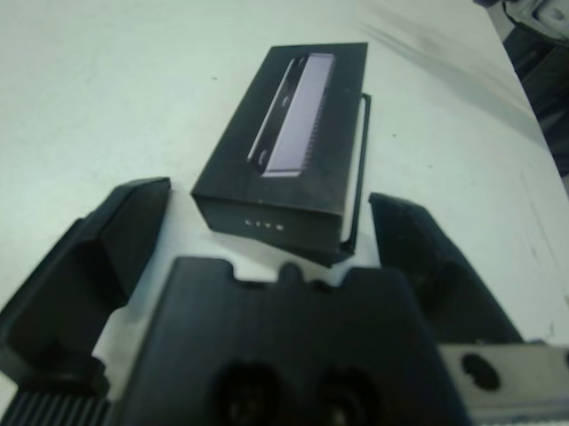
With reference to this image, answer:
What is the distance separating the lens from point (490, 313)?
0.201 feet

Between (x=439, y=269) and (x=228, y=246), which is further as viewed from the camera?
(x=228, y=246)

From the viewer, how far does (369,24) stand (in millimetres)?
254

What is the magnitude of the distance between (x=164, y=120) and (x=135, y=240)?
7.1cm

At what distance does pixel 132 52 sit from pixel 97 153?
73mm

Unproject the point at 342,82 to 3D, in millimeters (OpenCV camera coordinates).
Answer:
(38, -68, 136)

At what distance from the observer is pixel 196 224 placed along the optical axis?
0.114 m

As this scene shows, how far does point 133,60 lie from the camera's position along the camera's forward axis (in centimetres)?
14.4

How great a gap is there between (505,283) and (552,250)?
2.96 inches

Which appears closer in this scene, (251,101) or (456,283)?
(456,283)

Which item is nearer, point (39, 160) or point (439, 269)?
point (439, 269)

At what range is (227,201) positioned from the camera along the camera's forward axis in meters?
0.095

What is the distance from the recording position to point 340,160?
0.342 feet

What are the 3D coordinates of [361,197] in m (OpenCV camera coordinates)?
(0.050, -0.009, 0.143)

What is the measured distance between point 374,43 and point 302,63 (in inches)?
5.22

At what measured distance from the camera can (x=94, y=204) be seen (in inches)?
4.09

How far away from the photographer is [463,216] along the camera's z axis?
0.167m
